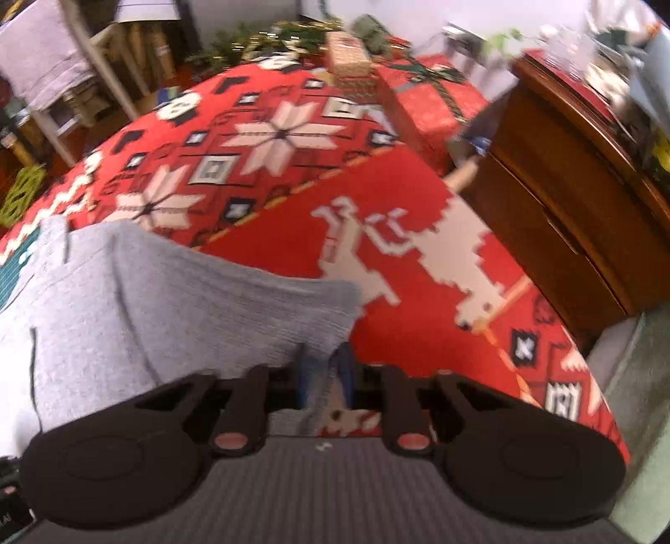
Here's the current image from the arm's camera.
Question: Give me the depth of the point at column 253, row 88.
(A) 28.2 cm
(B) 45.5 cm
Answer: A

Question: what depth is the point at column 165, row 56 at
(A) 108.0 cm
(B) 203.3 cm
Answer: A

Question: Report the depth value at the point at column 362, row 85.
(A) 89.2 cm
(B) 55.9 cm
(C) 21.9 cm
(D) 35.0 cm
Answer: A

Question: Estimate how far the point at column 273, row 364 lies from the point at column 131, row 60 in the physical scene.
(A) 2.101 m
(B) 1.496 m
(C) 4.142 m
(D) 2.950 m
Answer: B

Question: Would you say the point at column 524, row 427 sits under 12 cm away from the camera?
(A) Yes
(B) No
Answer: A

